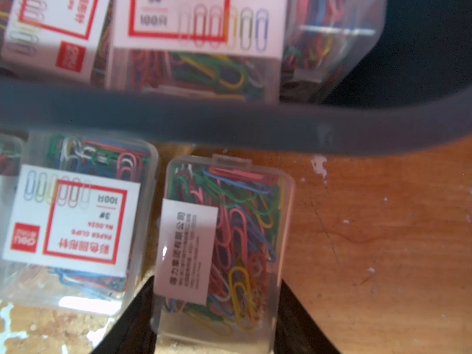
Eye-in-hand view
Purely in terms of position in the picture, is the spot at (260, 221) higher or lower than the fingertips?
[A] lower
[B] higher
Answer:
[B] higher
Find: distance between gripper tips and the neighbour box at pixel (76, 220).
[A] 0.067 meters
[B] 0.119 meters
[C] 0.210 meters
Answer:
[A] 0.067 meters
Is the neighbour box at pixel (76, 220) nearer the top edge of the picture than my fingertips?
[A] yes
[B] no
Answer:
[A] yes
